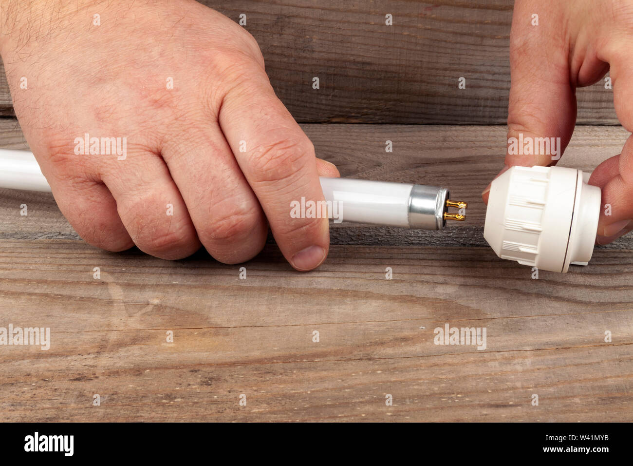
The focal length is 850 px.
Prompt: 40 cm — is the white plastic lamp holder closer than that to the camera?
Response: yes

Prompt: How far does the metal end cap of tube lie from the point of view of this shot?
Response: 31.9 cm

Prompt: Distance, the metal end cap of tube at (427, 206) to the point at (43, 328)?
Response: 14.8 cm

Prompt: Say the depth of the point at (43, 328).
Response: 30.9 cm

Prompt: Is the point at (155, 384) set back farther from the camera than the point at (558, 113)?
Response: no

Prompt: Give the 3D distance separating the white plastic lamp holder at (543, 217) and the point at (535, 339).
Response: 4.3 cm

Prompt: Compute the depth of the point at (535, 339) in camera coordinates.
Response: 29.6 cm

